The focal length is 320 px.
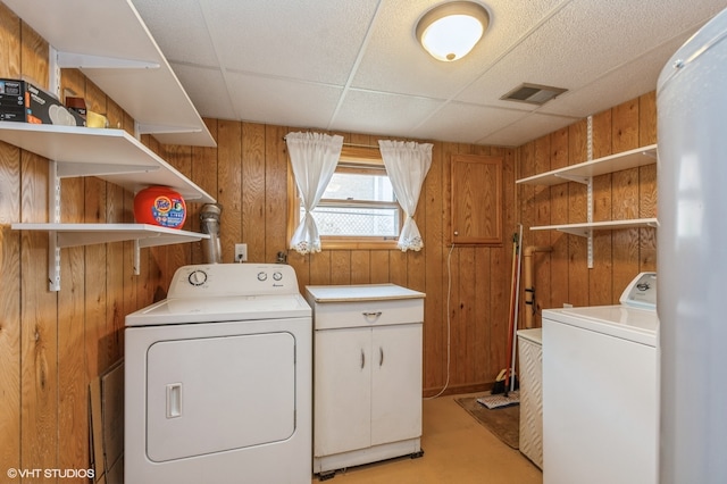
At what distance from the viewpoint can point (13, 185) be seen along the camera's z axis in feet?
3.19

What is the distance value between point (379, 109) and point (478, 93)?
62 centimetres

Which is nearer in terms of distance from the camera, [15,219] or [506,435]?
[15,219]

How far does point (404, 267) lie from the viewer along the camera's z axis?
267 cm

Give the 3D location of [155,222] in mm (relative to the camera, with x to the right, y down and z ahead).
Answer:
(-968, -92, 1502)

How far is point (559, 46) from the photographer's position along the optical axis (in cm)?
149

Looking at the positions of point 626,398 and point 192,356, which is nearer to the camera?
point 626,398

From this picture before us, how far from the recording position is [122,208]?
1.70 meters

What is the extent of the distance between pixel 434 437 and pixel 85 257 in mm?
2212

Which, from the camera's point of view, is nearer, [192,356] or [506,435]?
[192,356]

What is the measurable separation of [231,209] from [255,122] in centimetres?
67

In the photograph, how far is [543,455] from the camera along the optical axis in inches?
64.8

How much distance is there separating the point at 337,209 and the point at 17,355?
191 cm

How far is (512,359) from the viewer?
268 cm

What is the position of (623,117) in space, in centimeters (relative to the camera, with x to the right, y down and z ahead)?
(166, -79, 207)

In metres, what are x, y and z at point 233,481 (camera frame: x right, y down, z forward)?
(-0.61, 1.11, 1.51)

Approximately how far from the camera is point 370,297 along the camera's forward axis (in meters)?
1.90

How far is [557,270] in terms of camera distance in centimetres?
257

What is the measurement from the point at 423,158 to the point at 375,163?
1.31 feet

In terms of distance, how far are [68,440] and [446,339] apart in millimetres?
2385

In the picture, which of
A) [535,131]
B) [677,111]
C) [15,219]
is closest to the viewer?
[677,111]

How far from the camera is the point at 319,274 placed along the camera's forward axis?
248 cm

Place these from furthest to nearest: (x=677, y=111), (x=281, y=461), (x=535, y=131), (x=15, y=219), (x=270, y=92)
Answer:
(x=535, y=131)
(x=270, y=92)
(x=281, y=461)
(x=15, y=219)
(x=677, y=111)
